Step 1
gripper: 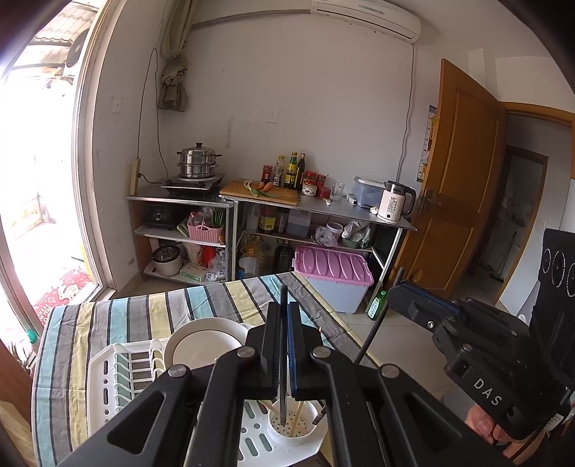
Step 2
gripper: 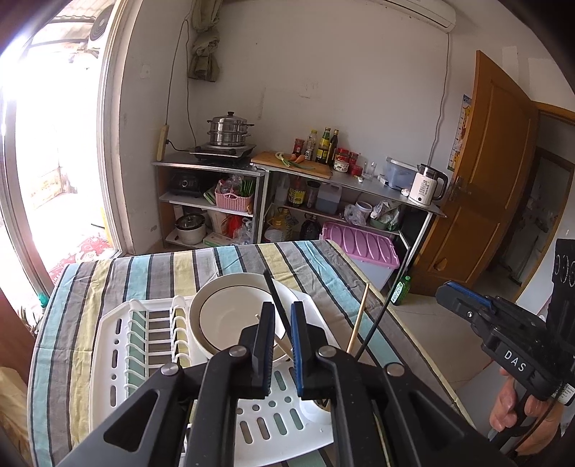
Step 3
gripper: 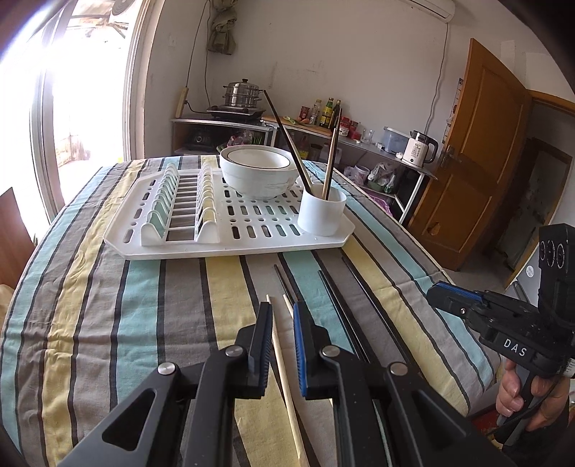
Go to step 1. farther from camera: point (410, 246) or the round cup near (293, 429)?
point (410, 246)

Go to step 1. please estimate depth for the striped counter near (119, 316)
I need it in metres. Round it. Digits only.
0.4

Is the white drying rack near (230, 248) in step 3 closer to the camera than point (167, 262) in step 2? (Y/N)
Y

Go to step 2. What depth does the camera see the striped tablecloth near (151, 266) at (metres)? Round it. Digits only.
0.4

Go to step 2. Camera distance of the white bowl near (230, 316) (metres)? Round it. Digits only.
0.3

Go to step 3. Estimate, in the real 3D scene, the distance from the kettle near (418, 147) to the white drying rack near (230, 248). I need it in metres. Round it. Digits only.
1.4

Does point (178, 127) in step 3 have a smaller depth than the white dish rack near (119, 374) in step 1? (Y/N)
N

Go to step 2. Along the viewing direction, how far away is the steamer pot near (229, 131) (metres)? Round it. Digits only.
1.2

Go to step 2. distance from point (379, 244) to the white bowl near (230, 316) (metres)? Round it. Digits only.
1.4

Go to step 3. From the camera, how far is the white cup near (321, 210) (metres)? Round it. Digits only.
0.3

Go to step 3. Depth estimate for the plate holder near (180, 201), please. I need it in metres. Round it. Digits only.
0.4

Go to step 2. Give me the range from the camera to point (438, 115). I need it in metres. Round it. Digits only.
1.1

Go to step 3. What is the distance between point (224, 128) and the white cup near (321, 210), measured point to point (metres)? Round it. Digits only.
1.4

